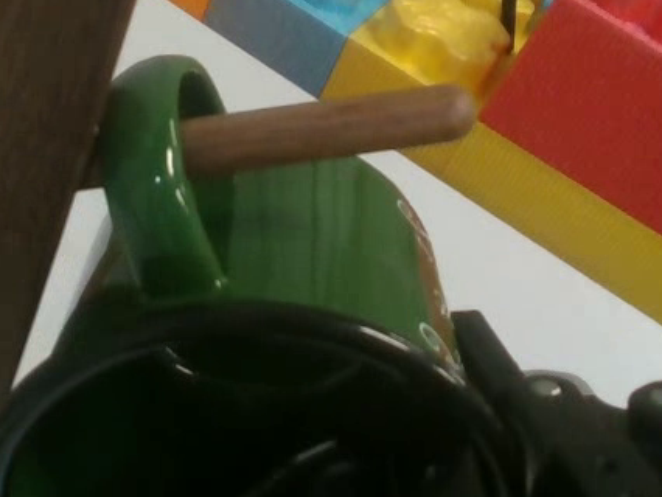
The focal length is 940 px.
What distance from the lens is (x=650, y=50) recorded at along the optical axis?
0.802 metres

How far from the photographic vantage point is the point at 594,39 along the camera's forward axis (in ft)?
2.670

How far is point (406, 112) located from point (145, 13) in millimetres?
543

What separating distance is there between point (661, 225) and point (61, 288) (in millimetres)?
603

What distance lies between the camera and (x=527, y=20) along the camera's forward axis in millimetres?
1022

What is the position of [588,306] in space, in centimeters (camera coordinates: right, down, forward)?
(16.4, 3.7, 61.6)

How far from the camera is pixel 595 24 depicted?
0.806 metres

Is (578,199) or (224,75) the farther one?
(578,199)

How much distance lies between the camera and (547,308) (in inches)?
23.61

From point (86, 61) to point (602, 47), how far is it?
29.75 inches

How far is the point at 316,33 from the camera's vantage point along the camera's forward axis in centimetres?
92.2

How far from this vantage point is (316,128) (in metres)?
0.139

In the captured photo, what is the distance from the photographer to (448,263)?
1.941ft

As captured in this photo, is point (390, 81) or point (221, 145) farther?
point (390, 81)

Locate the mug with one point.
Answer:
(317, 236)

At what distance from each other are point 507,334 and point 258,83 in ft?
0.775

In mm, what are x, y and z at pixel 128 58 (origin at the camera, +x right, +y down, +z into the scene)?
(-132, -125, 605)

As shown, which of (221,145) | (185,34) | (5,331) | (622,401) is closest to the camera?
(221,145)
